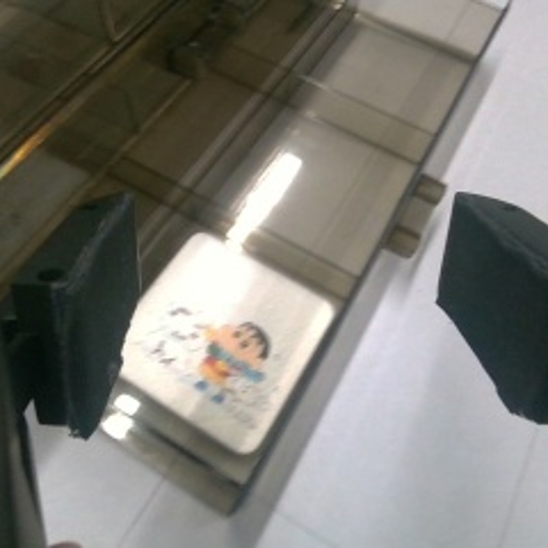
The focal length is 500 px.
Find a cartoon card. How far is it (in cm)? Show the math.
Location: (231, 323)
Endpoints: (178, 412), (262, 265)
Size in the image = √((262 - 178)² + (412 - 265)²) = 169 px
Actual size ≈ 5.9 cm
Depth = focal length × actual size / size in the image = 500 × 5.9 / 169 = 17.5 cm
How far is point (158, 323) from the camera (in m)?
0.17
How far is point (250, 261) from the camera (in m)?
0.18
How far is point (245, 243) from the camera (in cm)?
18.6
